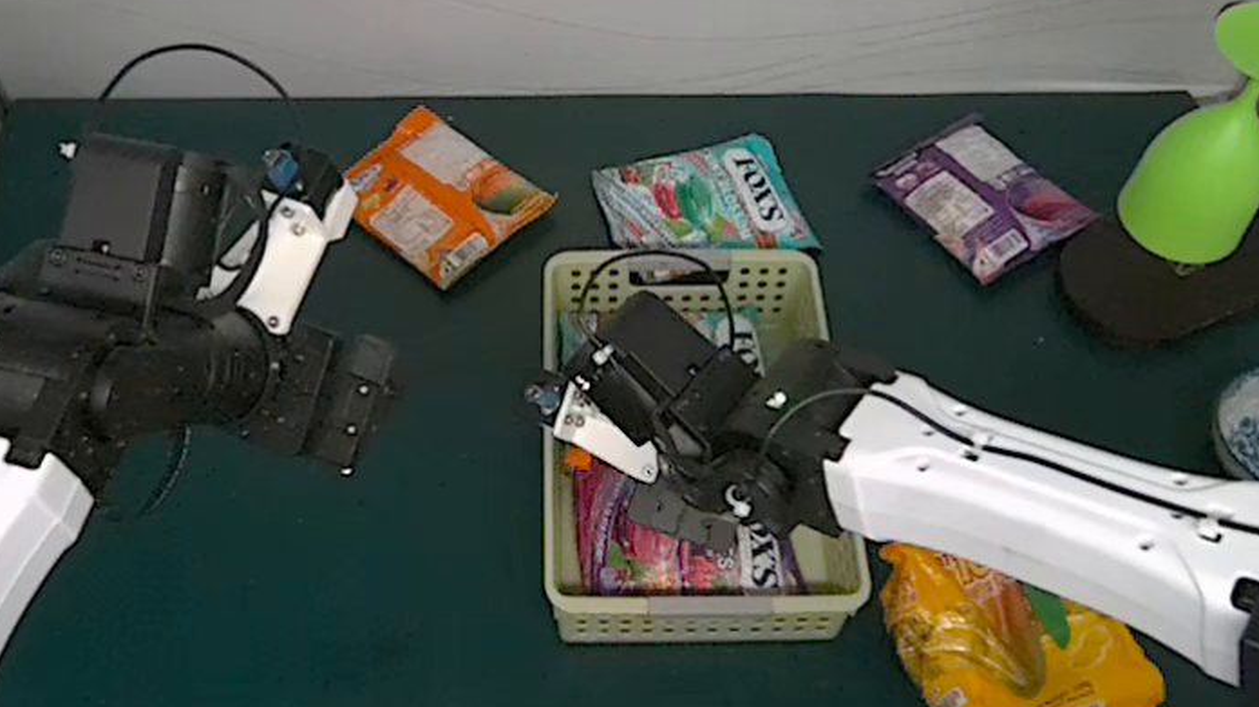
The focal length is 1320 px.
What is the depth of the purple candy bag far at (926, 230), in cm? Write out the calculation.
Actual size ≈ 14.3 cm
Edge pixels: (869, 172), (984, 288)
Apparent size = √((984 − 869)² + (288 − 172)²) = 163 px
Distance = focal length × actual size / apparent size = 1320 × 14.3 / 163 = 115.8 cm
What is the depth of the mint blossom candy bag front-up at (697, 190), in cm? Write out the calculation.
Actual size ≈ 18.2 cm
Edge pixels: (594, 190), (800, 190)
Apparent size = 800 − 594 = 206 px
Distance = focal length × actual size / apparent size = 1320 × 18.2 / 206 = 116.6 cm
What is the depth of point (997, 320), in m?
1.09
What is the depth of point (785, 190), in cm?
117.3
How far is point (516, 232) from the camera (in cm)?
113.6
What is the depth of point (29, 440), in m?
0.47
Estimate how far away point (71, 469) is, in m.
0.49
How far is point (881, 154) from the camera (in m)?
1.19
